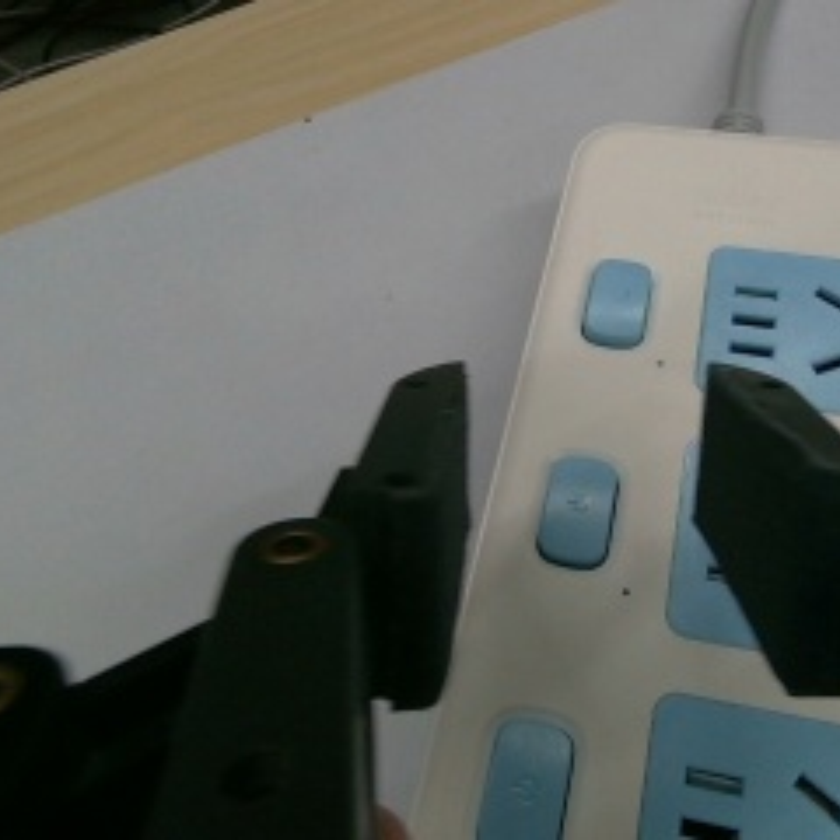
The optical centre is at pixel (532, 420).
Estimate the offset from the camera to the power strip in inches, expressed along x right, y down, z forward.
0.5, 1.8, 4.3
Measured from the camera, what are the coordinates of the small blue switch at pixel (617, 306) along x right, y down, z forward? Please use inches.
0.6, -0.8, 5.6
